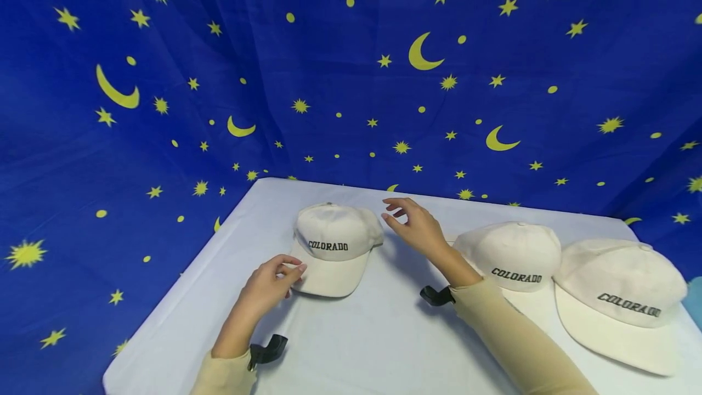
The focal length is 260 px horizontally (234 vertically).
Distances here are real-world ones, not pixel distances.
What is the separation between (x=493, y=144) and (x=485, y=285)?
363 millimetres

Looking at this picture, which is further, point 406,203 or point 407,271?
point 407,271

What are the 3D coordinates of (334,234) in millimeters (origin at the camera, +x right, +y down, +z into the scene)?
(-37, 84, 528)

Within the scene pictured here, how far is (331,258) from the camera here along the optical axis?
0.54 meters

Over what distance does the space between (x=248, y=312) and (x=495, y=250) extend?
444mm

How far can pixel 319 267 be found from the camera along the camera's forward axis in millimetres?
533

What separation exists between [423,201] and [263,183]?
0.47 meters

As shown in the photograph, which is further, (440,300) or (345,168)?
(345,168)

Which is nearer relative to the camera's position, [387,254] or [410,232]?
[410,232]

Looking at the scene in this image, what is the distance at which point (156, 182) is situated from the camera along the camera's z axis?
1.492 ft

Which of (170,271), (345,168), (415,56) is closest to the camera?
(415,56)

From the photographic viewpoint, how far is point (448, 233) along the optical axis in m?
0.61

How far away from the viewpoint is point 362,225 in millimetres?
550

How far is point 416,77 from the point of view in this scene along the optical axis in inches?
20.65

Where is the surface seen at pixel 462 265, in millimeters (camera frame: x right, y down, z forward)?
(181, 125, 428)

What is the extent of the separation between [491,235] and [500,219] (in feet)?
0.60

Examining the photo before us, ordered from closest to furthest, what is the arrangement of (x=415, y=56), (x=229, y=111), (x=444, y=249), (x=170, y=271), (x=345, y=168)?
(x=444, y=249) < (x=415, y=56) < (x=170, y=271) < (x=229, y=111) < (x=345, y=168)

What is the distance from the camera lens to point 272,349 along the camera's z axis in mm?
402

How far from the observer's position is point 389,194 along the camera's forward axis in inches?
29.09

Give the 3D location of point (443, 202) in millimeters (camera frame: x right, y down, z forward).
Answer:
(245, 15, 700)

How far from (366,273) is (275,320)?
0.21m

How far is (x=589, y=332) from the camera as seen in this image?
50.5 cm

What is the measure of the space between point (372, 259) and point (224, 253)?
350 mm
